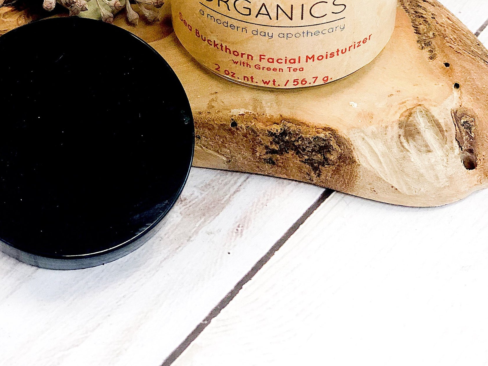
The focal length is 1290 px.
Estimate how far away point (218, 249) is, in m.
0.332
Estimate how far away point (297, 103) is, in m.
0.337
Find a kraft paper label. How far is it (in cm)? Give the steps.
Location: (284, 17)
Endpoints: (172, 14), (393, 19)
Size in the image = √((393 - 172)² + (19 - 14)²) = 221 px
Physical size ≈ 5.5 cm
Depth = focal length × physical size / size in the image = 1290 × 5.5 / 221 = 32.1 cm
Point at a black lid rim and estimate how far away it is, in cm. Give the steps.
Location: (70, 257)
Endpoints: (58, 269), (90, 18)
Size in the image = √((90 - 58)² + (269 - 18)²) = 253 px
Physical size ≈ 6.1 cm
Depth = focal length × physical size / size in the image = 1290 × 6.1 / 253 = 31.1 cm
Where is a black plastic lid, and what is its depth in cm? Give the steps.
Location: (68, 143)
Endpoints: (0, 247), (134, 38)
Size in the image = √((134 - 0)² + (247 - 38)²) = 248 px
Physical size ≈ 6.2 cm
Depth = focal length × physical size / size in the image = 1290 × 6.2 / 248 = 32.2 cm
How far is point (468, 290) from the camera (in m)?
0.324
